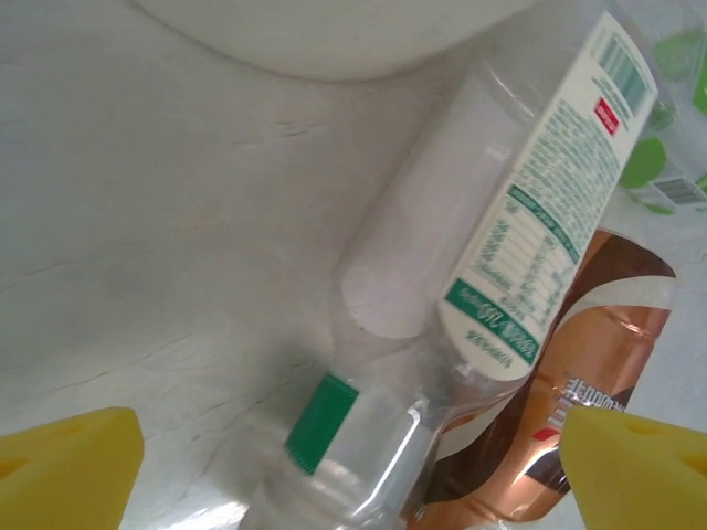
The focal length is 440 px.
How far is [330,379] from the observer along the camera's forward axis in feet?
0.428

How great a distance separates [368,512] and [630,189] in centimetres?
21.5

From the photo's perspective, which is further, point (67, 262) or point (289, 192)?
point (289, 192)

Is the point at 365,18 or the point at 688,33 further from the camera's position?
the point at 688,33

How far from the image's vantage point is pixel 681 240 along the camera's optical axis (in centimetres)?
28.2

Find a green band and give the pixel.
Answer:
(322, 424)

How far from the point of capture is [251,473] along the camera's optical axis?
0.148 m

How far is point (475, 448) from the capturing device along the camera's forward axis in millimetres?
154

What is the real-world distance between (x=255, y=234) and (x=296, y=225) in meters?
0.016

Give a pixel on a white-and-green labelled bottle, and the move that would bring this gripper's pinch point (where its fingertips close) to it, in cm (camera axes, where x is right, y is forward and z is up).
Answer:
(530, 232), offset (5.0, 2.8, 4.5)

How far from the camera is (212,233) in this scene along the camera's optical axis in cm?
14.4

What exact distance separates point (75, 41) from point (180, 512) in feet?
0.486

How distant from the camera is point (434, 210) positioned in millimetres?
187

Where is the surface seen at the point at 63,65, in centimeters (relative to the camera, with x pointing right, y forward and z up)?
(-8.3, 12.5, 5.9)

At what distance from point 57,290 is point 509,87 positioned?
0.207m

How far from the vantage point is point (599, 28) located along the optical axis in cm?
13.2

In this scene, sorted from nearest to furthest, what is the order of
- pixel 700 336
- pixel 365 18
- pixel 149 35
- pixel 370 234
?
pixel 365 18, pixel 149 35, pixel 370 234, pixel 700 336

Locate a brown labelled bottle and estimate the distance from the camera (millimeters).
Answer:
(591, 366), 146 millimeters

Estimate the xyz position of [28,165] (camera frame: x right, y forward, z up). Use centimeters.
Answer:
(-9.0, 12.1, 2.9)

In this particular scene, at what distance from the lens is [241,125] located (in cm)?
14.9
